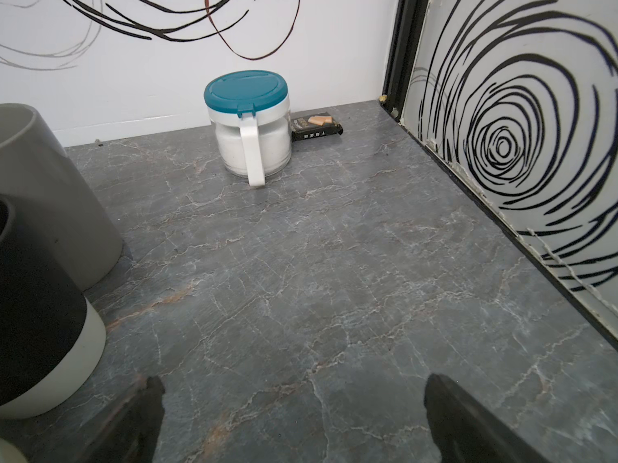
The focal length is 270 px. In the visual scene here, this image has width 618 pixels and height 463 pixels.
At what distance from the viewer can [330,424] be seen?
0.156 m

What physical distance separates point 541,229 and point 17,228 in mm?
403

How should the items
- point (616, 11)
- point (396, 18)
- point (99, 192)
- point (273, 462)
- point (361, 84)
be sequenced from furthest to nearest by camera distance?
1. point (361, 84)
2. point (396, 18)
3. point (99, 192)
4. point (616, 11)
5. point (273, 462)

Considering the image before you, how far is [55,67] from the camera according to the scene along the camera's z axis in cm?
34.2

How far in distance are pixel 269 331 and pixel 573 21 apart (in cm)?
33.1

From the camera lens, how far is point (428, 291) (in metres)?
0.213

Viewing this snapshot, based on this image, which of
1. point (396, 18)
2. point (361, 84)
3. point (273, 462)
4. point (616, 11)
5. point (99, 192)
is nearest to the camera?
point (273, 462)

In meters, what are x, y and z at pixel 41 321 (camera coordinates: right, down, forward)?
(-0.138, 0.043, 0.133)

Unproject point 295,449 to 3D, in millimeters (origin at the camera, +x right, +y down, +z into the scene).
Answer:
(-8, 112, 148)

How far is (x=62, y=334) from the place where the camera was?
0.147m

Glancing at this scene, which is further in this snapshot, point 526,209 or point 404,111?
point 404,111

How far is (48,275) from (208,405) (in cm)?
11.2

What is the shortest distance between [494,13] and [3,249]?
0.431 m

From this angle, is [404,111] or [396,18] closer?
[396,18]

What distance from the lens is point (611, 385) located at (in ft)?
0.562

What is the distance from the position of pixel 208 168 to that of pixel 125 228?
4.32 inches

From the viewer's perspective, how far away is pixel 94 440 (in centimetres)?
6.1

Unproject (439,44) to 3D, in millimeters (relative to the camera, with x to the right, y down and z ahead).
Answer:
(172, -233, 376)

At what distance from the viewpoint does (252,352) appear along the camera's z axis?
18.2 centimetres

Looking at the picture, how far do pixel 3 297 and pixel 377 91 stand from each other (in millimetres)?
502

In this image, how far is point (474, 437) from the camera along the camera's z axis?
72mm

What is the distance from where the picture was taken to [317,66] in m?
0.421

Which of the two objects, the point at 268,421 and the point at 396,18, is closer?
the point at 268,421
